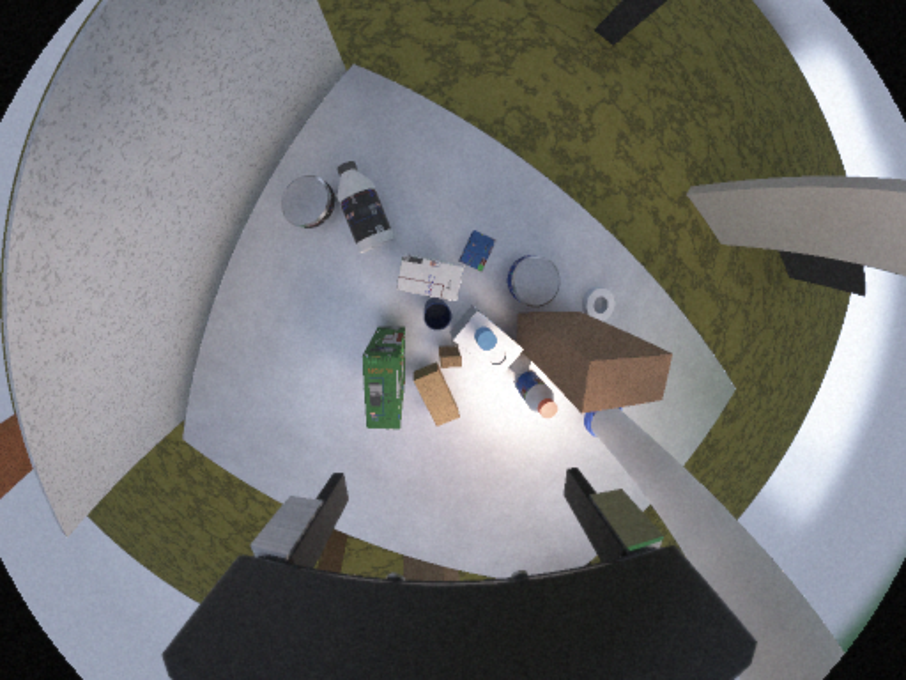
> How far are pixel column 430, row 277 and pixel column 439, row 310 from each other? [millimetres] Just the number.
180
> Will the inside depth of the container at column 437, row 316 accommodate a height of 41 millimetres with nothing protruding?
yes
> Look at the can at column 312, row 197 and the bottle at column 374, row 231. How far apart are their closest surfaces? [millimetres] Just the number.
11
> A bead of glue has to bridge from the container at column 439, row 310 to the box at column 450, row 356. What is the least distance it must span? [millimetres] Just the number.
46
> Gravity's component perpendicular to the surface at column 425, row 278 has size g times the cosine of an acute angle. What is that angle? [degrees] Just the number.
0
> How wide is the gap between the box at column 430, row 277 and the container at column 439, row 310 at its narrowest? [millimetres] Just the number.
19
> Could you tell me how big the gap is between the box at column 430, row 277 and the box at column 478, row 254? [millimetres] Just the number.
13
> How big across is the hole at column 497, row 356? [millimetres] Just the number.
29
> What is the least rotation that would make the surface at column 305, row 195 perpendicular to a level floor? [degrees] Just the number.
90
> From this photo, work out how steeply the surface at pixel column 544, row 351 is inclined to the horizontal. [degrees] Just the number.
90
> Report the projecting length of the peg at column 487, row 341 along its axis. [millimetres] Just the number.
29
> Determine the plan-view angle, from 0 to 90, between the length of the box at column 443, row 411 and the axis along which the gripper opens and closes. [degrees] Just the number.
69
